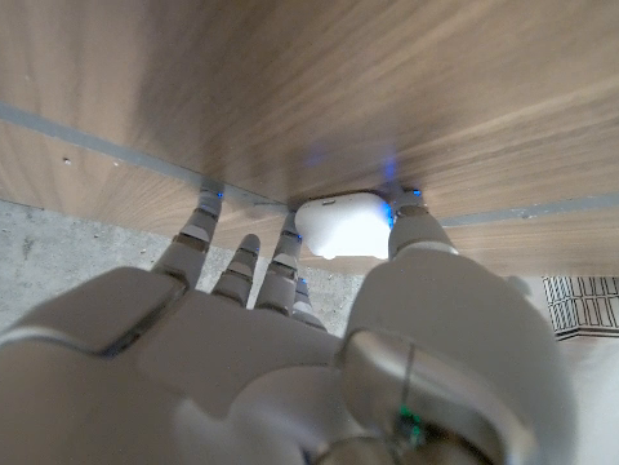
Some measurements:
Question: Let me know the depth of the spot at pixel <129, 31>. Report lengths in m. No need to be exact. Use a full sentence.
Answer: In this image, the depth of the spot at pixel <129, 31> is roughly 0.07 meters.

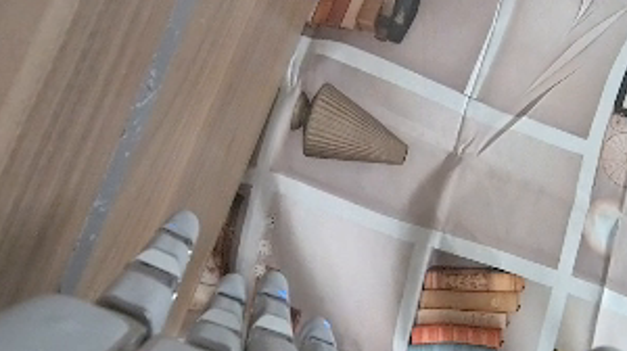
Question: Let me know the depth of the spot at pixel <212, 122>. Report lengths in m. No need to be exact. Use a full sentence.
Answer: In this image, the depth of the spot at pixel <212, 122> is roughly 0.36 meters.

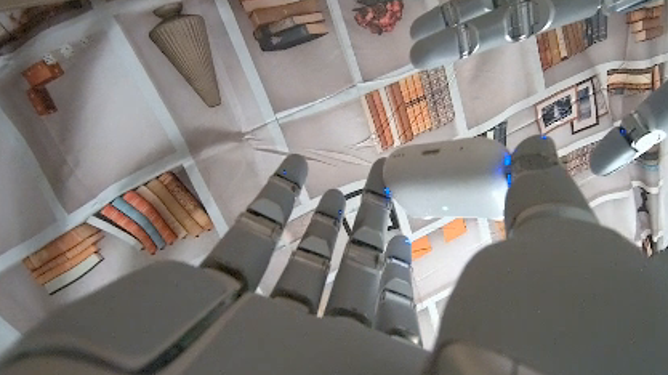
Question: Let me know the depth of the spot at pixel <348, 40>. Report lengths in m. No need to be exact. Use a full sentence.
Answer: In this image, the depth of the spot at pixel <348, 40> is roughly 0.65 meters.

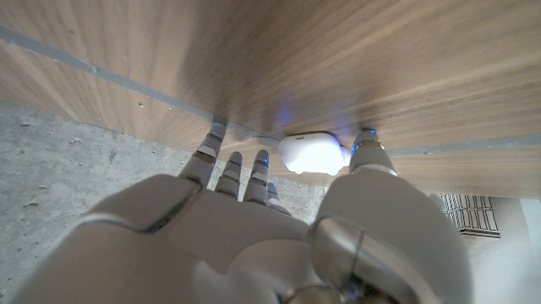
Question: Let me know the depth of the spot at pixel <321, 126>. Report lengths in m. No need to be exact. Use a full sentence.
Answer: In this image, the depth of the spot at pixel <321, 126> is roughly 0.14 meters.

